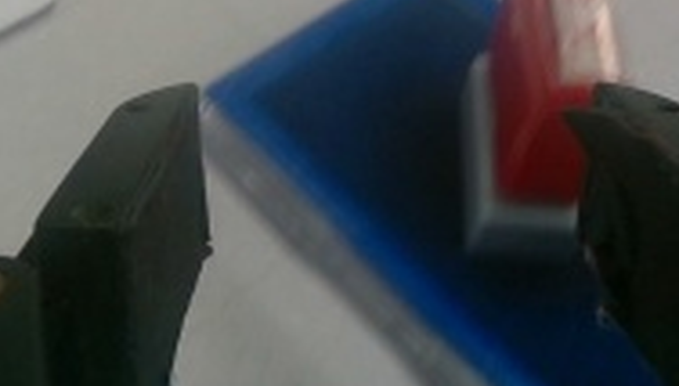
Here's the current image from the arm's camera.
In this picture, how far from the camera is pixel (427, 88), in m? 0.199 meters.
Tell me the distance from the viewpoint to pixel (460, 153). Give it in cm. Maybe 18.9 centimeters.
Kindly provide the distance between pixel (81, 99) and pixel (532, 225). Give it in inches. 4.8 inches
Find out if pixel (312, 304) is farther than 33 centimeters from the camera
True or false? False
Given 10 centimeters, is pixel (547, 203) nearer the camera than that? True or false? False
